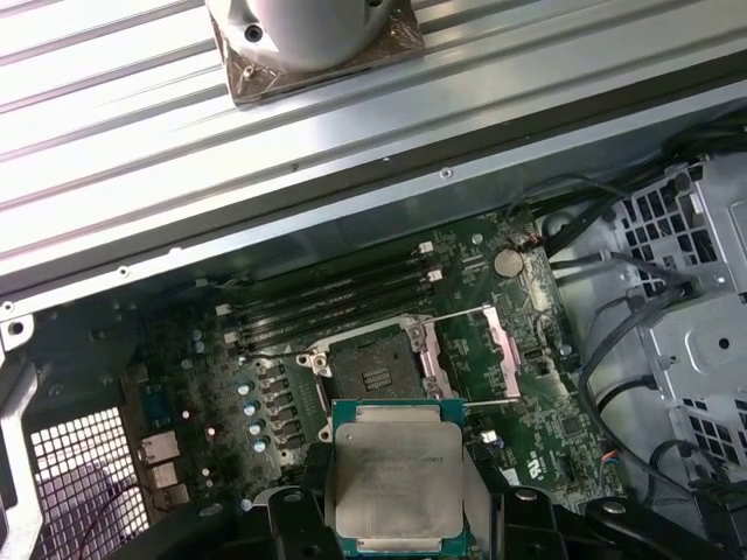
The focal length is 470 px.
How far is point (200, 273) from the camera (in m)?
0.278
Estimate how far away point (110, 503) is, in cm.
26.1
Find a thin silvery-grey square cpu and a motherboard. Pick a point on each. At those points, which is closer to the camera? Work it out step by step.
Thin silvery-grey square cpu: at (398, 471), depth ≈ 15.4 cm
Motherboard: at (356, 320), depth ≈ 33.2 cm
Depths: 15.4 < 33.2
Answer: thin silvery-grey square cpu
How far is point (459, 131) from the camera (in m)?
0.364
